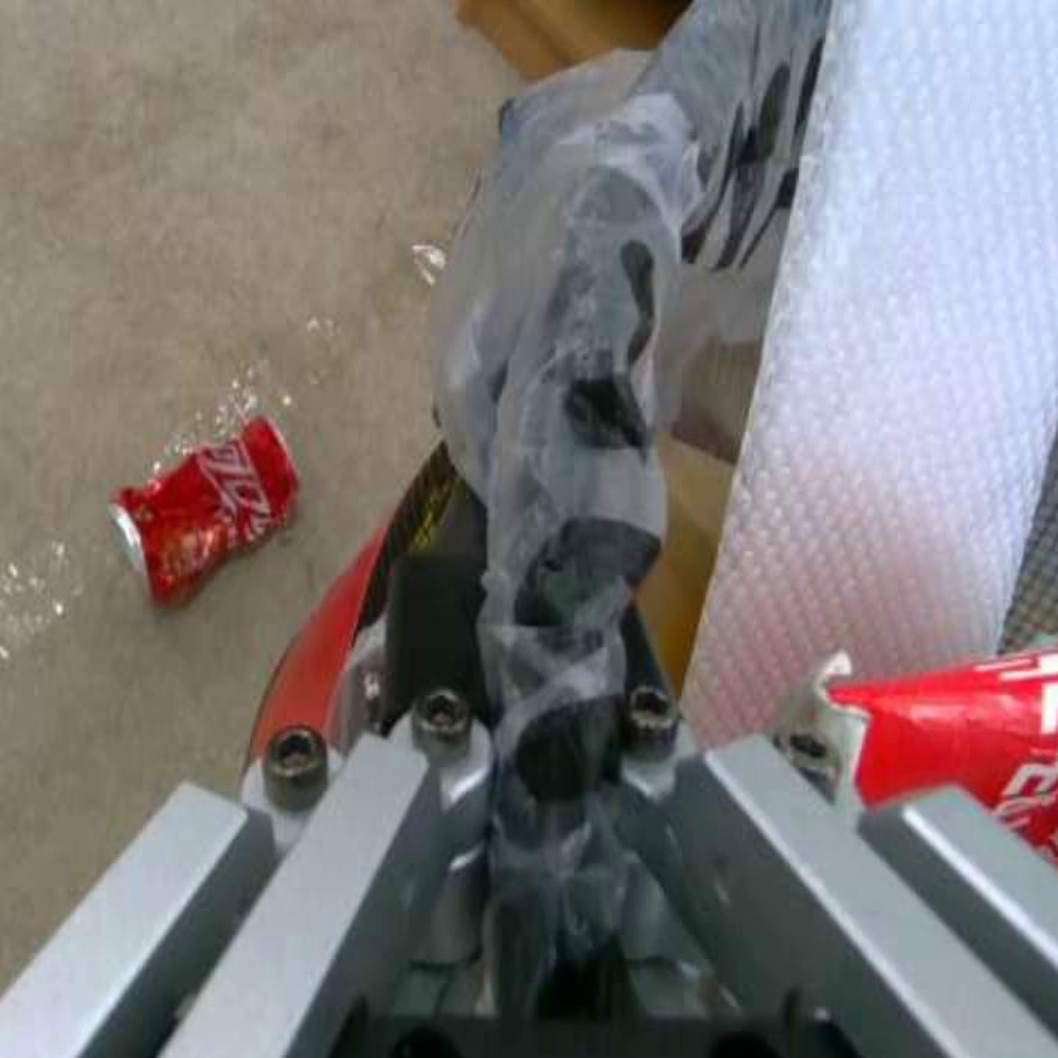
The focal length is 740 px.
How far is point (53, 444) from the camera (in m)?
0.54
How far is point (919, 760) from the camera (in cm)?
11.7
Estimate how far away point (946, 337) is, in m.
0.14
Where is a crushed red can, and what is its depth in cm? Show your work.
Pixel: (207, 507)
Edge pixels: (134, 555), (294, 466)
Apparent span = √((294 − 134)² + (555 − 466)²) = 183 px
Physical span ≈ 11.9 cm
Depth = focal length × physical span ÷ apparent span = 740 × 11.9 ÷ 183 = 48.1 cm
